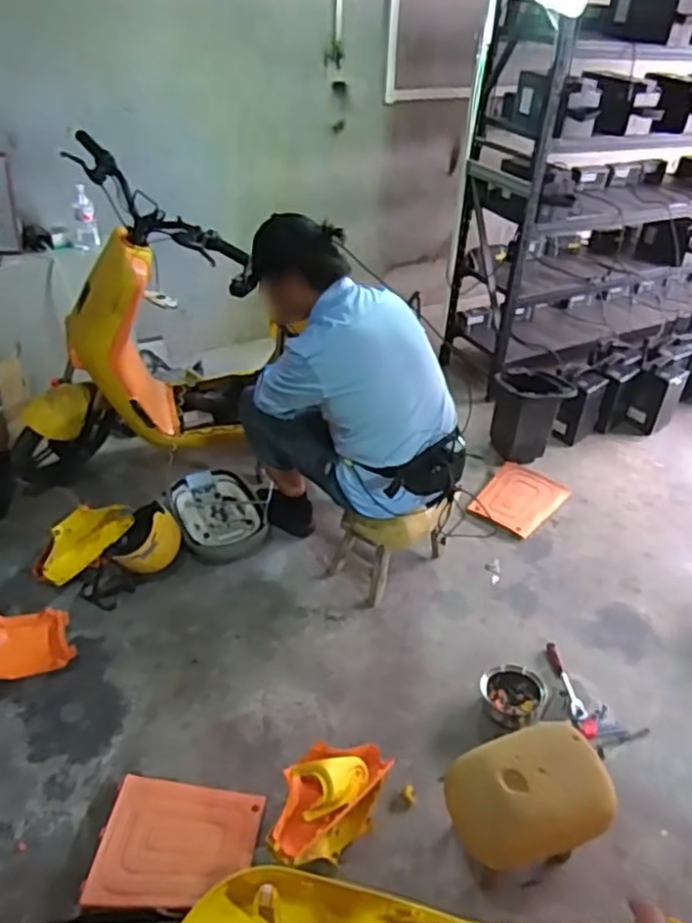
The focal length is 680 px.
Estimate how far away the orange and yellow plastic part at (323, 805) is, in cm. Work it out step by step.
Edges: (273, 857), (391, 761)
Actual span ≈ 33.2 cm
Span in pixels = √((391 − 273)² + (857 − 761)²) = 152 px
Depth = focal length × actual span / span in pixels = 680 × 33.2 / 152 = 148.5 cm
